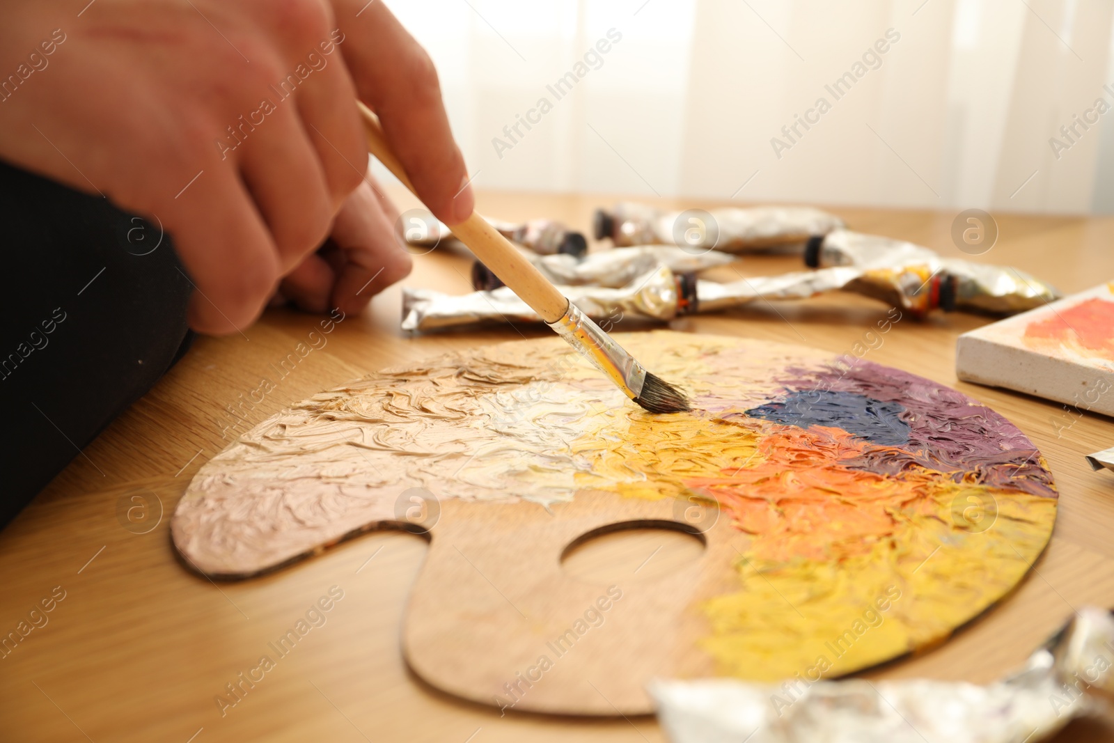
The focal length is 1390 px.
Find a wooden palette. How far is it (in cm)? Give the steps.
Location: (579, 458)
Edges: (178, 505), (1054, 518)
Size in the image = √((1054 − 178)² + (518 − 505)²) = 876 px
True size ≈ 25.8 cm
Depth = focal length × true size ÷ size in the image = 1390 × 25.8 ÷ 876 = 40.9 cm
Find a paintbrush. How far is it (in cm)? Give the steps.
Location: (544, 295)
Edges: (356, 104), (677, 411)
Size in the image = √((677 − 356)² + (411 − 104)²) = 444 px
True size ≈ 14.4 cm
Depth = focal length × true size ÷ size in the image = 1390 × 14.4 ÷ 444 = 45.1 cm
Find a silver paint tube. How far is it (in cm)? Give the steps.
Location: (514, 310)
Edges: (402, 312), (677, 296)
Size in the image = √((677 − 402)² + (312 − 296)²) = 275 px
True size ≈ 11.3 cm
Depth = focal length × true size ÷ size in the image = 1390 × 11.3 ÷ 275 = 57.1 cm
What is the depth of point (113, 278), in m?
0.42
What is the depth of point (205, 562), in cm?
38.4
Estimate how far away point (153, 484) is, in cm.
42.9
